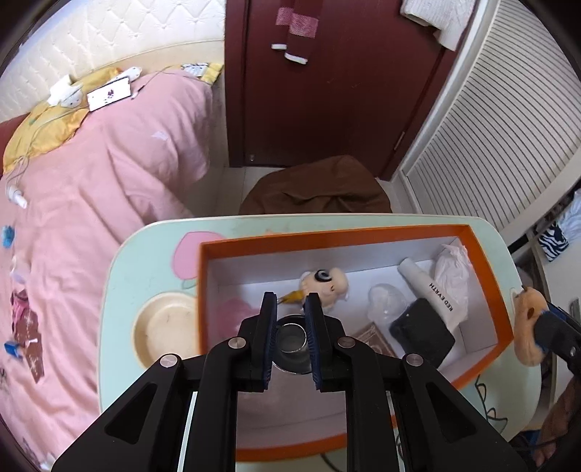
1. How much distance separates the camera from the point at x=236, y=296?
About 17.3 cm.
2. How far is the point at x=267, y=362 from me, looking through this camera?
About 7.4 cm.
3. Could you estimate how far the point at x=105, y=213 is from the camera?
About 24.5 cm.
4. How far off is the point at x=426, y=187 from the point at x=379, y=68?
About 52.0 cm.
5. Is the point at x=426, y=187 at a shallower depth than the point at x=336, y=88?
No.
6. Is the point at x=379, y=68 or is the point at x=162, y=194 the farther one from the camera?
The point at x=379, y=68.
7. Give the 3D distance separating the point at x=105, y=213 and the point at x=267, y=362.
About 32.5 cm.
